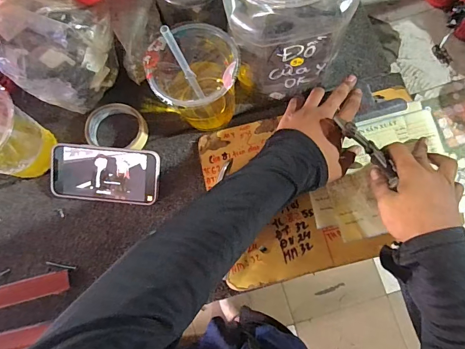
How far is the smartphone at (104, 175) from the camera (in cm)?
51.7
